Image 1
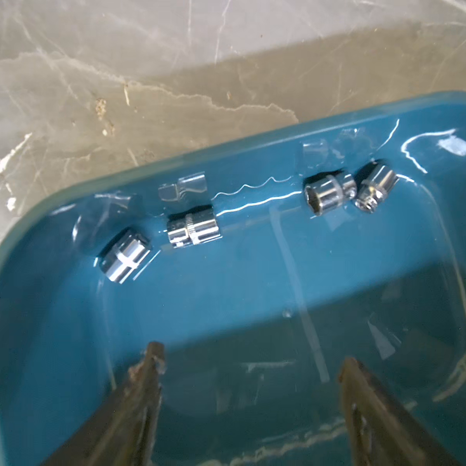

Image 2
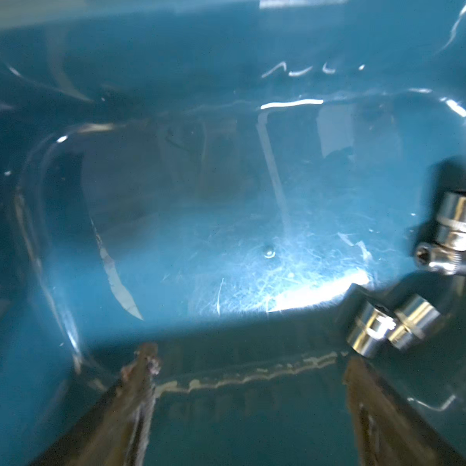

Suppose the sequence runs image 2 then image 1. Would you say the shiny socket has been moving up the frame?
yes
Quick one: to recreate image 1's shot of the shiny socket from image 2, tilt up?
no
